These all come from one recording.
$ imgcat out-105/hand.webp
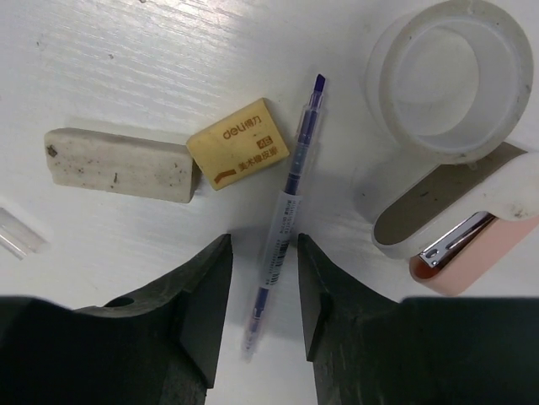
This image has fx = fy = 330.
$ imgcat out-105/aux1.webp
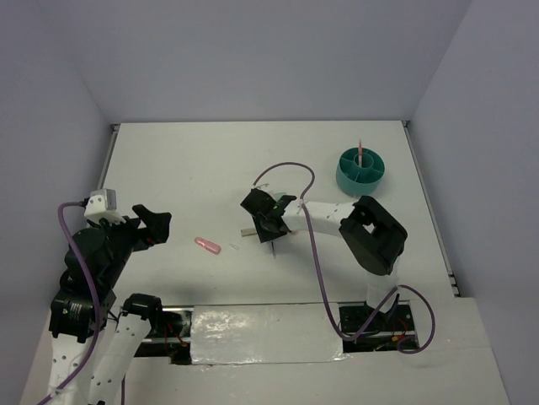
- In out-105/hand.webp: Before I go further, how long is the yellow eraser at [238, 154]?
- 32 millimeters
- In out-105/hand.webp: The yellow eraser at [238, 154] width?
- 23 millimeters
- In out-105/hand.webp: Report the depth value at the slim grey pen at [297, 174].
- 134 millimeters
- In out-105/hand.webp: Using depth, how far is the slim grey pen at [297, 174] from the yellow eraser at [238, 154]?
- 27 millimeters
